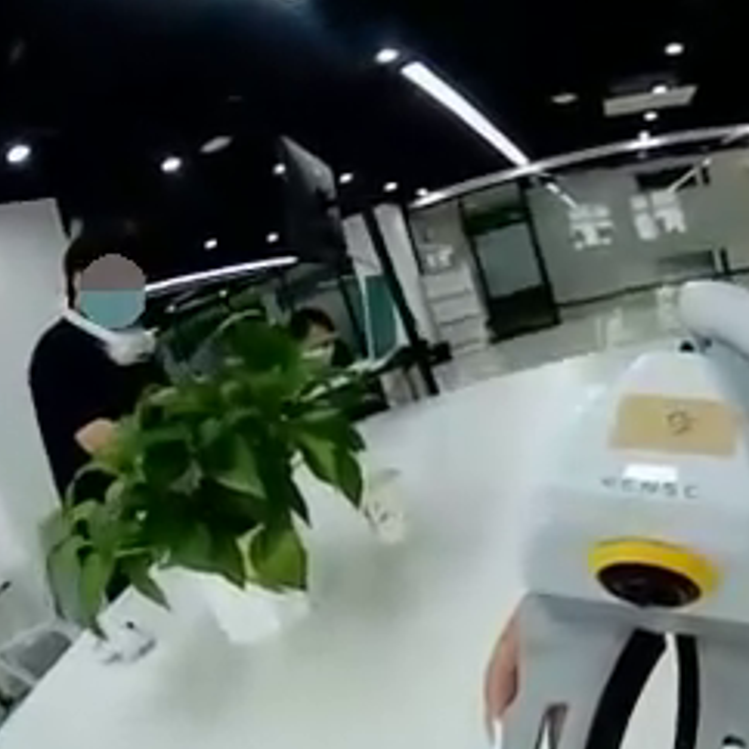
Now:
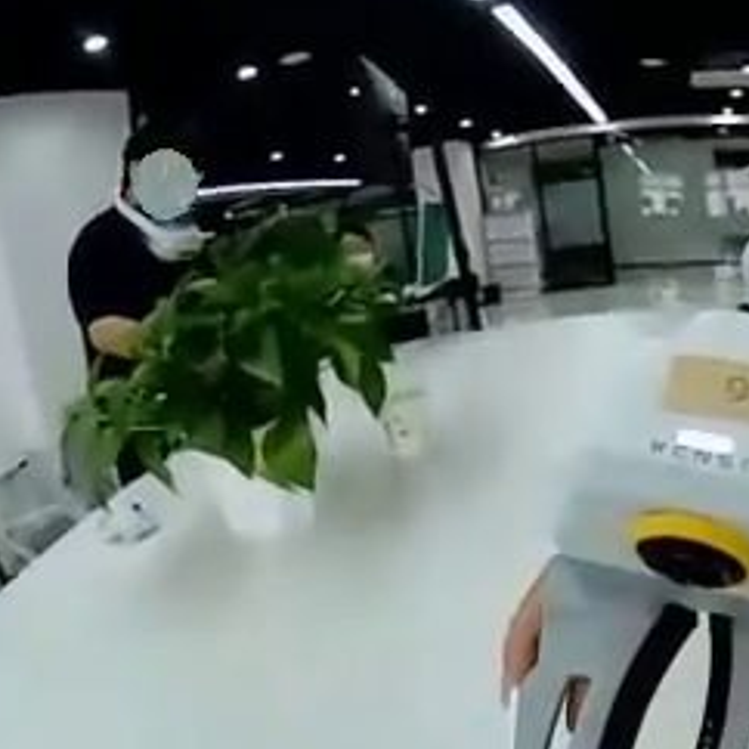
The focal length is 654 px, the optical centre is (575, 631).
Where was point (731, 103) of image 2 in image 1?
[647, 126]
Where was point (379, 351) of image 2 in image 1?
[348, 440]
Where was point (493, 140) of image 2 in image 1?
[420, 199]
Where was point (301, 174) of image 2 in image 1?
[238, 259]
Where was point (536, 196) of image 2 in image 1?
[470, 248]
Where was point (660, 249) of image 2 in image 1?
[599, 280]
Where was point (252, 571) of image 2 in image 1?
[255, 680]
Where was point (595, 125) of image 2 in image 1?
[517, 168]
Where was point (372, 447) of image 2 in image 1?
[357, 537]
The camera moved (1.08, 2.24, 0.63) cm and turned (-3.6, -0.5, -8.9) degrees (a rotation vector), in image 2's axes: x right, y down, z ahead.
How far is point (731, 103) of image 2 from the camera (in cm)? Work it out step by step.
Match in image 1: (647, 126)
Lens distortion: too large to triangulate
Estimated depth: about 434.9 cm
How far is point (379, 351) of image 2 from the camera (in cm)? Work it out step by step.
Match in image 1: (348, 440)
Lens distortion: too large to triangulate
Estimated depth: about 60.9 cm
